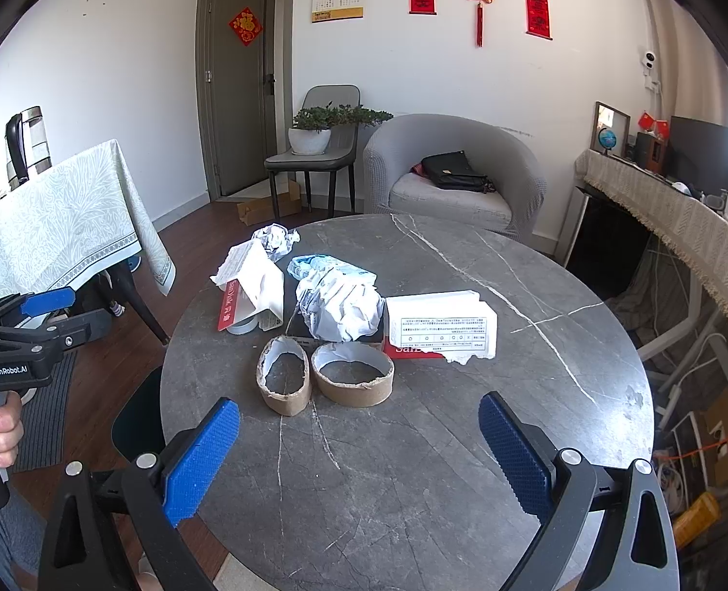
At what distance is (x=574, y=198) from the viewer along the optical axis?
122.5 centimetres

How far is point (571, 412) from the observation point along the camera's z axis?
175 mm

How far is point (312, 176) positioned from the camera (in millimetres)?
1794

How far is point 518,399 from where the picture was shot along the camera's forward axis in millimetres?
189

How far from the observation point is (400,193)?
1.08m

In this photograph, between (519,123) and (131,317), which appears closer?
(131,317)

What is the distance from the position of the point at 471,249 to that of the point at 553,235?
4.979 feet

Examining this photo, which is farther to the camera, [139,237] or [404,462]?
[139,237]

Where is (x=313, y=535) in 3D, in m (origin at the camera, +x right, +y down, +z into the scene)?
(-0.026, 0.125, 0.117)

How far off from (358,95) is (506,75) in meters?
0.82

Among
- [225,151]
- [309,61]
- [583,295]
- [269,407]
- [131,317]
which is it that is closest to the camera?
[269,407]

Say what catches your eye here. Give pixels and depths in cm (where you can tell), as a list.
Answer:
- blue wrapper (329,263)
- round grey marble table (408,468): 15.2 cm

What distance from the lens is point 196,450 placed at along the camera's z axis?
0.07 m

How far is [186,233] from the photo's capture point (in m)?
1.67

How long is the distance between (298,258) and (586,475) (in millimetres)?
288

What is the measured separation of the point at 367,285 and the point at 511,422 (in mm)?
147

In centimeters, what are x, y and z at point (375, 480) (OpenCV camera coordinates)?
(0.7, 10.5, 14.5)

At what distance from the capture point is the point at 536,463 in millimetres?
63
